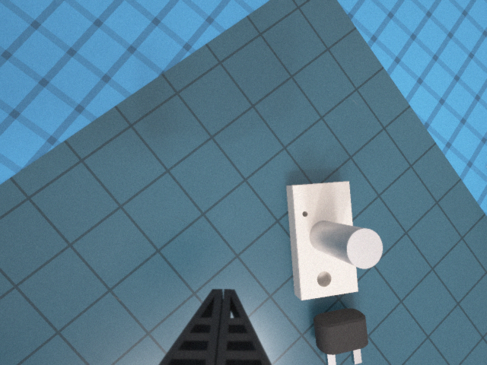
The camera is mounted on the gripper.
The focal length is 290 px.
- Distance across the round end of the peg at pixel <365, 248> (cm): 2.4 cm
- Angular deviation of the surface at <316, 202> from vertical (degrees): 90°
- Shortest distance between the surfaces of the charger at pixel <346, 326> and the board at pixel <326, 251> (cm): 1.7 cm
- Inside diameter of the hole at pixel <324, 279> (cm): 1.2 cm
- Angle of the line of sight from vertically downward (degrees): 12°
